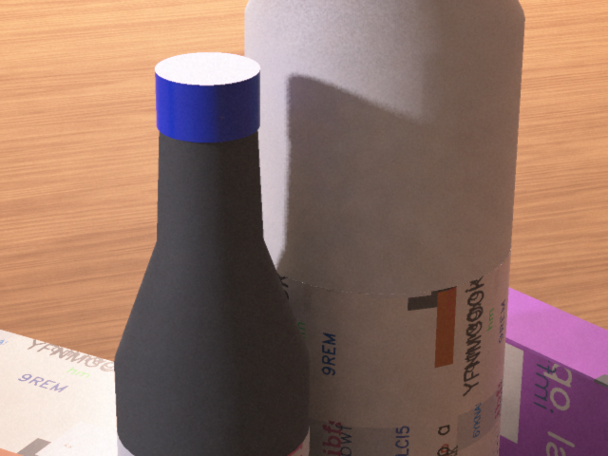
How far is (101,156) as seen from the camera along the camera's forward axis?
1058mm

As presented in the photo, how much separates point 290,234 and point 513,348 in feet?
0.459

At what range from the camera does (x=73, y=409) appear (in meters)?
0.730

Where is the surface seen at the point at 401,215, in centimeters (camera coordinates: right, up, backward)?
(2.9, 0.4, -50.7)

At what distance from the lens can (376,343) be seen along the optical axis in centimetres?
52.4

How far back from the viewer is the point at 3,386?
74.9 cm

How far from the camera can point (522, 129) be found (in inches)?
43.69

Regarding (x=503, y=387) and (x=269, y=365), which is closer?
(x=269, y=365)

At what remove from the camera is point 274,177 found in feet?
1.704

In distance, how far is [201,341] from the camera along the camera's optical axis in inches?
19.10

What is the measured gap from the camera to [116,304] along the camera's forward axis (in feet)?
2.830

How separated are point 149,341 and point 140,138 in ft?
1.993

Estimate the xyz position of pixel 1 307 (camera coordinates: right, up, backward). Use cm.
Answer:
(-15.5, -4.1, -85.8)

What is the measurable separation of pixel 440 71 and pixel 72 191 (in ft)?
1.783

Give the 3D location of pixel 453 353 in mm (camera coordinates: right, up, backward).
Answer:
(48, -40, -532)

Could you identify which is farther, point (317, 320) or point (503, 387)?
point (503, 387)

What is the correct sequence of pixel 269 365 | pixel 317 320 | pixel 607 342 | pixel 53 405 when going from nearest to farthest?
pixel 269 365, pixel 317 320, pixel 607 342, pixel 53 405

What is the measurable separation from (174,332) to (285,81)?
8.3cm

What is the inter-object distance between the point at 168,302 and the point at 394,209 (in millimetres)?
74

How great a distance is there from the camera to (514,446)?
2.097ft

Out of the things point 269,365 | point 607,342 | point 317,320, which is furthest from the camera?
point 607,342

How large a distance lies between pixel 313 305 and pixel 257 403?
47 millimetres

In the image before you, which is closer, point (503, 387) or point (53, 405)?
point (503, 387)
